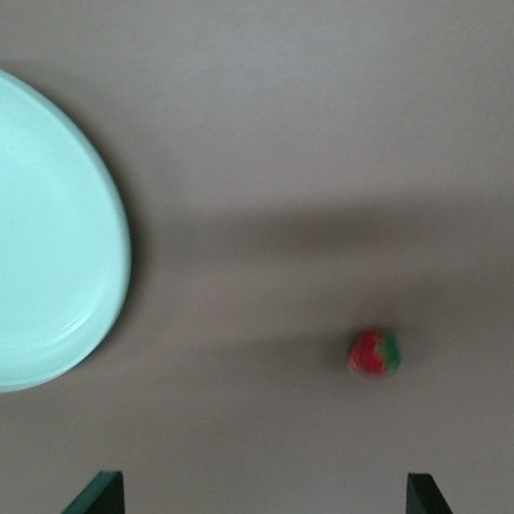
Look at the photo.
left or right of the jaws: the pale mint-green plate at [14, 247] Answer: left
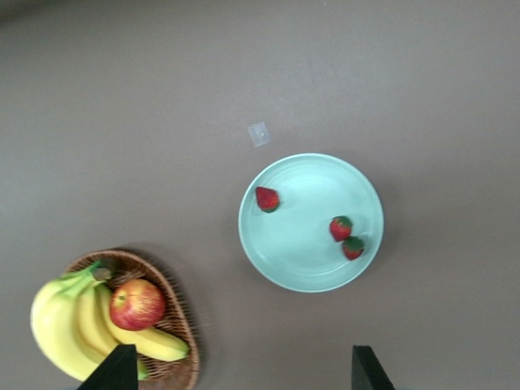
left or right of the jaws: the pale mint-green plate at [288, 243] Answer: right
